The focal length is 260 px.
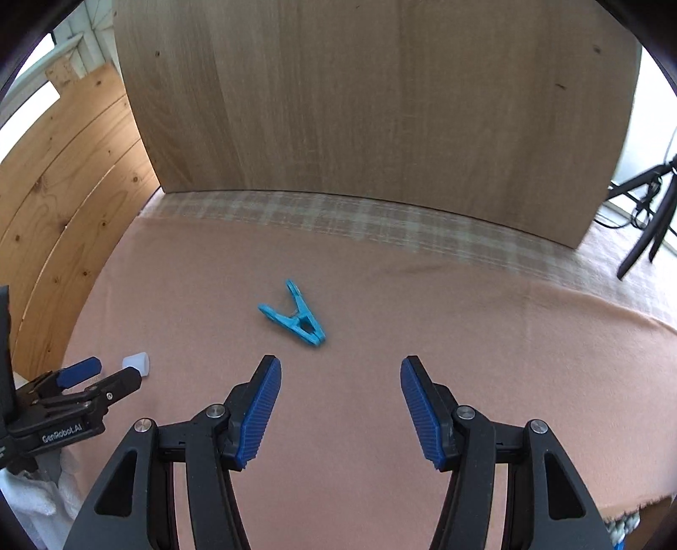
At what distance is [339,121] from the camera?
0.19m

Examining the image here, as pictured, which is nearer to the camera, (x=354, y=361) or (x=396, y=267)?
(x=354, y=361)

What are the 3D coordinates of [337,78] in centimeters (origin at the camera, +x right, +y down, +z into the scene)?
(-0.2, -17.1, 15.5)

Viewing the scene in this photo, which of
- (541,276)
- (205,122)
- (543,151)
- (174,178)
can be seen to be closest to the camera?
(543,151)

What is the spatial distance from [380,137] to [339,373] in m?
0.19

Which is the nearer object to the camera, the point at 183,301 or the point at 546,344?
the point at 546,344

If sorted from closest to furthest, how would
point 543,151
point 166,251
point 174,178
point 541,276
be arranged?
point 543,151 < point 541,276 < point 166,251 < point 174,178

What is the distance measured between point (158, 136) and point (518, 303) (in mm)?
436

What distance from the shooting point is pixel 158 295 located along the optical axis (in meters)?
0.22

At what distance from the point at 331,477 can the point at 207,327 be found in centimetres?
15.2

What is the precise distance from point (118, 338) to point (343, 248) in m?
0.26

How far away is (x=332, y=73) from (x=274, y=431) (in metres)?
0.27

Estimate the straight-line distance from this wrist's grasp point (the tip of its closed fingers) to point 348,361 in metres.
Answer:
0.05

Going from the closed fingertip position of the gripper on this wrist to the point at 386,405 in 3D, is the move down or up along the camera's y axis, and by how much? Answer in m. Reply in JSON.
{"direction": "down", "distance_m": 0.036}

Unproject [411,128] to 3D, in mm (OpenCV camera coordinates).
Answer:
(58, -134, 175)

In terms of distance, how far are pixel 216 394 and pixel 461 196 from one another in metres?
0.27

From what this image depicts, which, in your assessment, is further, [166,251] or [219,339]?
[166,251]

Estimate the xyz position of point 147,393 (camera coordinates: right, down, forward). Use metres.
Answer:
(-0.172, 0.089, 0.174)

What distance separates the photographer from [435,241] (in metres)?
0.21

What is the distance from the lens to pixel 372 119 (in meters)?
0.18

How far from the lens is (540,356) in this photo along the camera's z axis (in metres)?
0.15

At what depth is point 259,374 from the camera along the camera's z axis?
99mm

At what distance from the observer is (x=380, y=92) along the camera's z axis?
0.16 m

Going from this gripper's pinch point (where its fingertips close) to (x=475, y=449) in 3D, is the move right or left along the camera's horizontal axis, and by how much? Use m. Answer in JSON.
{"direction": "right", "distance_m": 0.037}

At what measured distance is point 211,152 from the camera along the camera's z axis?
0.24 m

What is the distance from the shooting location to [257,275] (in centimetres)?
21.7

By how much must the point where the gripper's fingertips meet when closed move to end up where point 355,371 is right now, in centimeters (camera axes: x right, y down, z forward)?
(1.0, 1.6, 4.1)
